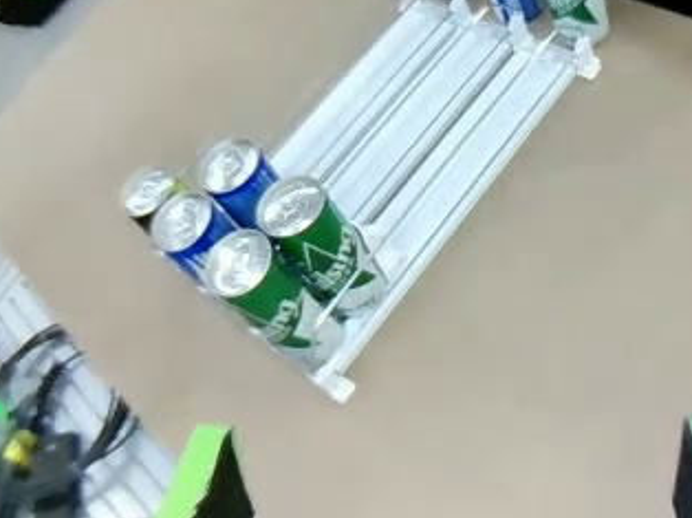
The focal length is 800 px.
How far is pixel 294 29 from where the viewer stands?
2.900 ft

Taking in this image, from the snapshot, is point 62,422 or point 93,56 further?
point 93,56

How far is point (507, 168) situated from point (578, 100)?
9.3 centimetres

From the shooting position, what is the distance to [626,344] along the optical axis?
1.838 ft

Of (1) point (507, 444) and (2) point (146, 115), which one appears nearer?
(1) point (507, 444)

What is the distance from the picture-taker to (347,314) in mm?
640

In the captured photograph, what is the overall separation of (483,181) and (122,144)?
0.45 metres

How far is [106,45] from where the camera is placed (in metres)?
1.03

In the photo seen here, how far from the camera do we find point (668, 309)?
559mm

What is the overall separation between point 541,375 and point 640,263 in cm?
11.7

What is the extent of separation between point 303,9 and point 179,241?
1.388 ft

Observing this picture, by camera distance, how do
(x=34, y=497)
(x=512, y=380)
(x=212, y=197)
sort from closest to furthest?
1. (x=512, y=380)
2. (x=212, y=197)
3. (x=34, y=497)

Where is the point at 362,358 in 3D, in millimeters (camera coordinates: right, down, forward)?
(12, 80, 644)

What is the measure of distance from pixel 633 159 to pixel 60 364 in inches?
28.26

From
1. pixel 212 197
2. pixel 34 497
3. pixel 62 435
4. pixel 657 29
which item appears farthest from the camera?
pixel 62 435

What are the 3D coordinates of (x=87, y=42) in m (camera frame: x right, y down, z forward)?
(-0.370, -0.291, 1.059)

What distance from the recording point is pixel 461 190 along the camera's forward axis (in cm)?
67.9

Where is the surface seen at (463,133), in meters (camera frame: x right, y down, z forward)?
(0.105, -0.113, 0.709)

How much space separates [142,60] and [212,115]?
18.5 cm

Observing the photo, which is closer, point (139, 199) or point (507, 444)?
point (507, 444)

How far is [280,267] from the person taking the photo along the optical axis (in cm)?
55.5

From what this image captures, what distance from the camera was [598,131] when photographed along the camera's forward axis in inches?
25.97

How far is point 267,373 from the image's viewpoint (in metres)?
0.67
